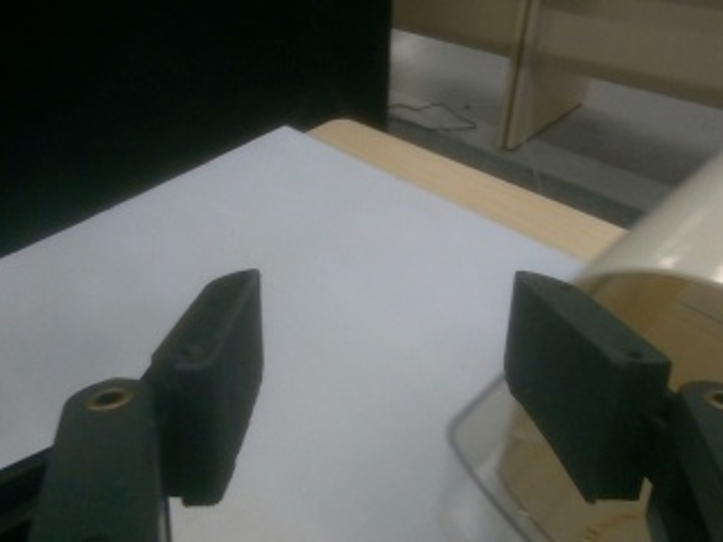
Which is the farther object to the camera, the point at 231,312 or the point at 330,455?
the point at 330,455

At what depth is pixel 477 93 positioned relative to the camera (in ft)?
7.492

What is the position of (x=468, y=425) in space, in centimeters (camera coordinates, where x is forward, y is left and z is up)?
(32.2, -7.0, -10.1)

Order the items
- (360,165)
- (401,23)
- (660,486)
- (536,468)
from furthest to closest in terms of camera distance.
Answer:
(401,23)
(360,165)
(536,468)
(660,486)

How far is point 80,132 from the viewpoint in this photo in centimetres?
88.1

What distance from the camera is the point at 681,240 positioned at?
13.7 cm

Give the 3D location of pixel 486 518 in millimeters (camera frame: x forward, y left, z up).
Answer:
(281, -71, -140)

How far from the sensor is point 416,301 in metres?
0.410

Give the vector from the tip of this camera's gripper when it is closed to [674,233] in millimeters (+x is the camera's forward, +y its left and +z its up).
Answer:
(29, -84, 17)

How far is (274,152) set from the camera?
597 mm

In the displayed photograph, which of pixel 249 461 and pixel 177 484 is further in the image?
pixel 249 461

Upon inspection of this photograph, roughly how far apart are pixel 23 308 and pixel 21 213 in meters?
0.573

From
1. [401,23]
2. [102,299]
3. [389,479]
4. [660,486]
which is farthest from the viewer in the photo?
[401,23]

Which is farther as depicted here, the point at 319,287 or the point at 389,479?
the point at 319,287

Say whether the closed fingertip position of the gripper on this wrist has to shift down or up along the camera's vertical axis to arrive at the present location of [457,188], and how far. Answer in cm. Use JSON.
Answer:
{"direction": "up", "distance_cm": 9.9}

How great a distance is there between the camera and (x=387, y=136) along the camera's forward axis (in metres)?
0.653

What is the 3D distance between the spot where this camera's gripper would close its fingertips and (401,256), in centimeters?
34.1

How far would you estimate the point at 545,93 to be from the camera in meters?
1.862

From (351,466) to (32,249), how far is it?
392mm

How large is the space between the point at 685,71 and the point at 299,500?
62.83 inches

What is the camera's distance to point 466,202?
0.537 m

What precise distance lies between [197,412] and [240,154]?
568mm

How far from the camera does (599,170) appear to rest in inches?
69.98

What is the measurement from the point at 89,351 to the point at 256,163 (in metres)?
0.293

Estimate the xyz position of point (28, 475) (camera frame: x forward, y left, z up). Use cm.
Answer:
(6.0, 4.2, -2.6)

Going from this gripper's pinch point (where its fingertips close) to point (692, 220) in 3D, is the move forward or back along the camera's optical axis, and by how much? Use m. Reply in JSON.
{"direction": "forward", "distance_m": 0.032}

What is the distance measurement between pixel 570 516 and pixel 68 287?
0.427 m
